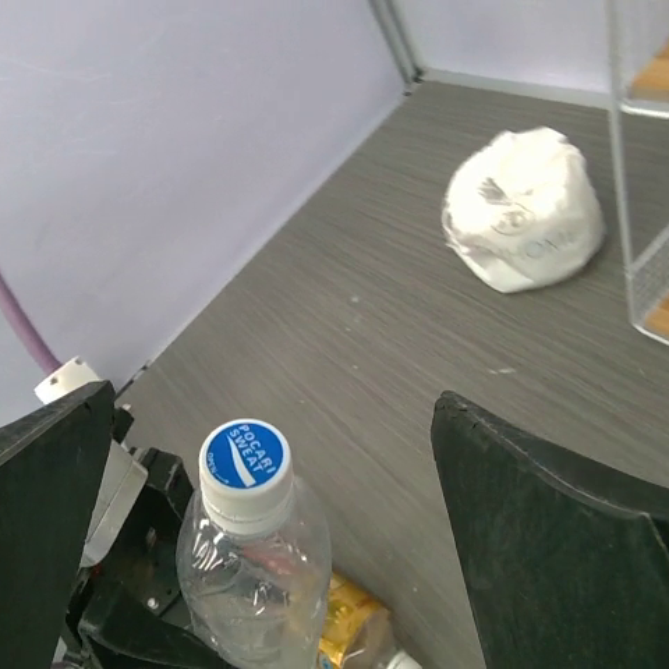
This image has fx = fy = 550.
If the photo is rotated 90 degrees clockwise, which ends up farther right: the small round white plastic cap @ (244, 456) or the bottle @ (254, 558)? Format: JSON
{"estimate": "the small round white plastic cap"}
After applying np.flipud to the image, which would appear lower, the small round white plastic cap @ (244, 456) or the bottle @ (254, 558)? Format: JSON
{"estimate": "the small round white plastic cap"}
